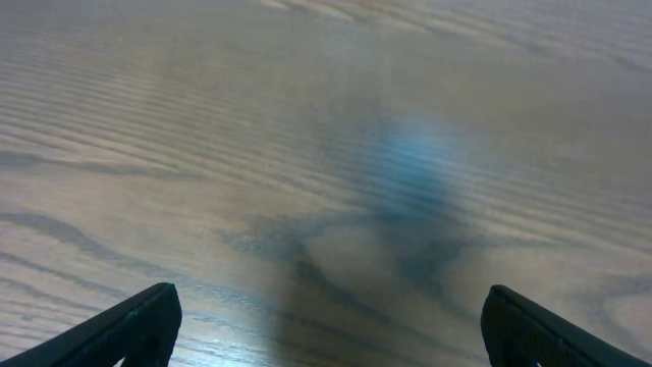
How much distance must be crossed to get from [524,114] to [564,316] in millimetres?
154

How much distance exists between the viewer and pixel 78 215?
0.718 ft

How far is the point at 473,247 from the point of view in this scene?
22.2 centimetres

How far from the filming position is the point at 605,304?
0.210 meters

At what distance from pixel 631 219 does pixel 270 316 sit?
26.1 cm

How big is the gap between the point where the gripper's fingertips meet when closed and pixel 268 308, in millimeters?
119

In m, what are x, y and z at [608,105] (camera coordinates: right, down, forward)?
(0.238, -0.067, 0.277)

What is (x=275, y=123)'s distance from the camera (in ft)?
0.837

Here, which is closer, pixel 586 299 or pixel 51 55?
pixel 586 299

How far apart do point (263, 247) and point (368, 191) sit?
0.082 meters

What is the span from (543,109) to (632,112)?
7.7cm

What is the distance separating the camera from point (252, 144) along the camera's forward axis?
0.809ft

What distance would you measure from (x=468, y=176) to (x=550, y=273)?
0.271ft

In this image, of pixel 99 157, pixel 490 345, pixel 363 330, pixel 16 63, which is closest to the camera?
pixel 490 345

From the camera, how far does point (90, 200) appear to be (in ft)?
0.733

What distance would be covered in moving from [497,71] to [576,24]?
0.111 m

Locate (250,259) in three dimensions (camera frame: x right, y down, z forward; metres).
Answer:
(-0.050, 0.048, 0.212)

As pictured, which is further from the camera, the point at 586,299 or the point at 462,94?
the point at 462,94

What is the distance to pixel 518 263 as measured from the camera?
0.717 ft

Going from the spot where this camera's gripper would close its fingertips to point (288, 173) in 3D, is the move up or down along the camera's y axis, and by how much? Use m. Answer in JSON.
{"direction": "up", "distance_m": 0.041}

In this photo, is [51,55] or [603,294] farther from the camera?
[51,55]

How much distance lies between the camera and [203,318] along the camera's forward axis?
19.7 centimetres

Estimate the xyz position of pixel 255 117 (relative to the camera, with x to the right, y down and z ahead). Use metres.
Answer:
(-0.056, -0.052, 0.257)

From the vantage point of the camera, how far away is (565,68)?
29.2cm

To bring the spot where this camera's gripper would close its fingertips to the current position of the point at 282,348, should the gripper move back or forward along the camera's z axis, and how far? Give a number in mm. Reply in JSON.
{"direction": "forward", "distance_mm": 97}

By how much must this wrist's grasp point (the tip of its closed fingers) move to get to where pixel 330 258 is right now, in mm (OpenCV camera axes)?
(3, 14, 119)

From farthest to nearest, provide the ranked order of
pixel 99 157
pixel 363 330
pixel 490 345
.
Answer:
pixel 99 157 → pixel 363 330 → pixel 490 345
